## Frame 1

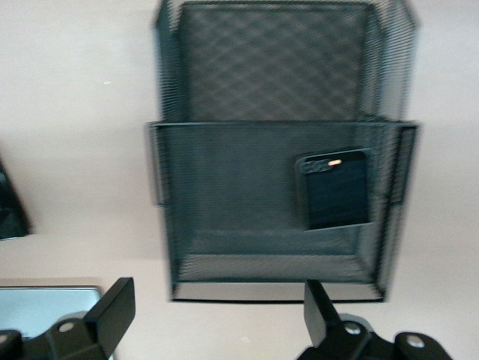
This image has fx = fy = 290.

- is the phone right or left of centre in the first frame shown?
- Right
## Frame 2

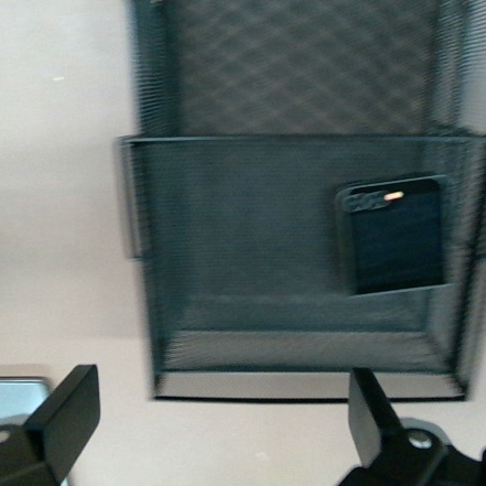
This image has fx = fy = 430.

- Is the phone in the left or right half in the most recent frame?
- Right
